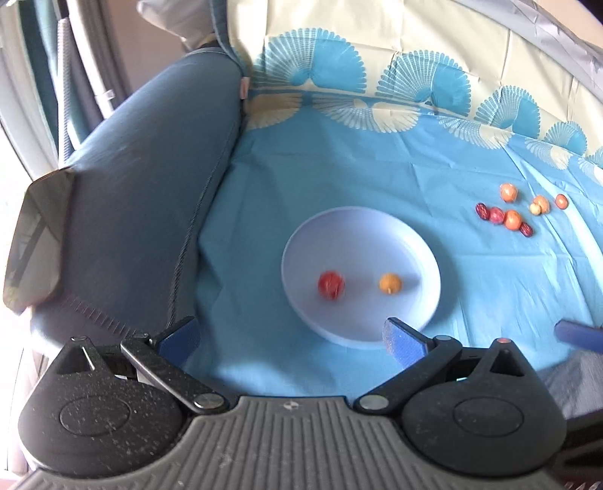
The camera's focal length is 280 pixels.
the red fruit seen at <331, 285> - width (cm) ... 3
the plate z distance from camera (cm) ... 36
